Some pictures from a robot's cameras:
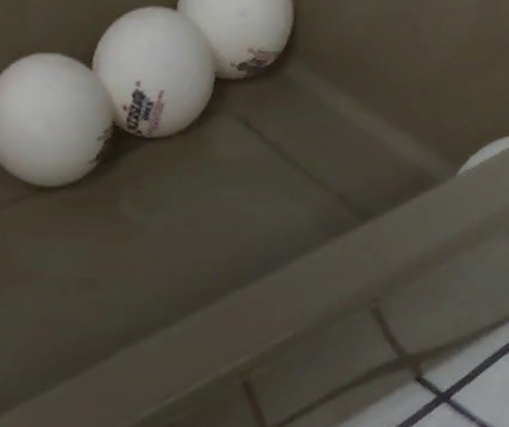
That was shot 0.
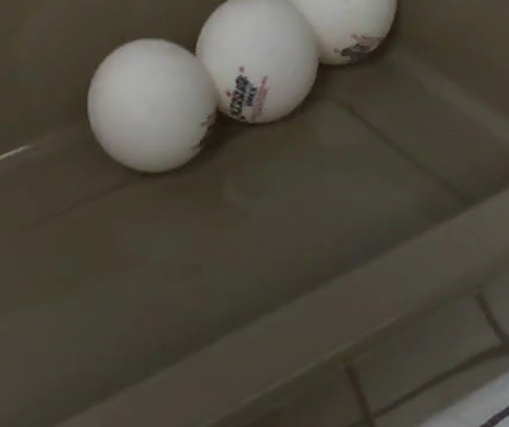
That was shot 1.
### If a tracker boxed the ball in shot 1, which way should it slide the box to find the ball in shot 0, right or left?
Left.

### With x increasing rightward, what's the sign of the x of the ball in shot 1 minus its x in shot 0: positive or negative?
Positive.

